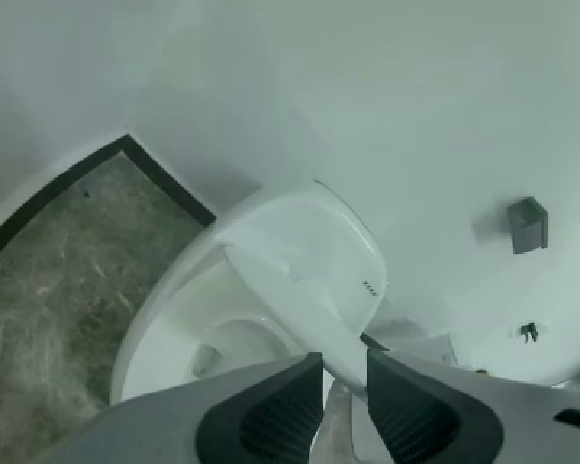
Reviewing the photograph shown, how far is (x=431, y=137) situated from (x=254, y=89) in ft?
1.603

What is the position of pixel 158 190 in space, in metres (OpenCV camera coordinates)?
(-0.518, -0.163, 0.838)

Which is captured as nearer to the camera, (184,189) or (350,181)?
(350,181)

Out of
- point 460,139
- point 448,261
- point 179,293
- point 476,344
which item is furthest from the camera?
point 476,344

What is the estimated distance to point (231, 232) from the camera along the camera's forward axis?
15.56 inches

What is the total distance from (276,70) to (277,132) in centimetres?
16.6

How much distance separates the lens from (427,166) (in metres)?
0.540

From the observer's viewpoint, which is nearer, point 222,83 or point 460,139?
point 460,139

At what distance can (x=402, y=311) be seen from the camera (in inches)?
38.92

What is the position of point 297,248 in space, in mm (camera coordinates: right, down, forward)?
(16, 35, 461)

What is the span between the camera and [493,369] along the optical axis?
134.3cm

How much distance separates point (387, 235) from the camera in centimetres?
72.7

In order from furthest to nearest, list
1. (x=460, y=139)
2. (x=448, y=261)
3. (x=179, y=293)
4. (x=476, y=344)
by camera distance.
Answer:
(x=476, y=344)
(x=448, y=261)
(x=460, y=139)
(x=179, y=293)

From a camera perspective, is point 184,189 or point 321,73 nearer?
point 321,73

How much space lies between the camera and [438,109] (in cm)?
43.9

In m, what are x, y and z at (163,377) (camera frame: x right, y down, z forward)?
(-0.175, 0.184, 0.246)

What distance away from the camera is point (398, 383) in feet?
0.237

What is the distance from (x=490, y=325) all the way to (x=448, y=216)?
98.0 cm

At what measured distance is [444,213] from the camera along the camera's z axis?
60.9cm

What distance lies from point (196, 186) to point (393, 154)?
67.4 centimetres

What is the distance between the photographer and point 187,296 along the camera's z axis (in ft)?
1.059

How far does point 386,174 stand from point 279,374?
62.6 centimetres

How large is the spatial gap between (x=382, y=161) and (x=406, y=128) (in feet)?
0.378
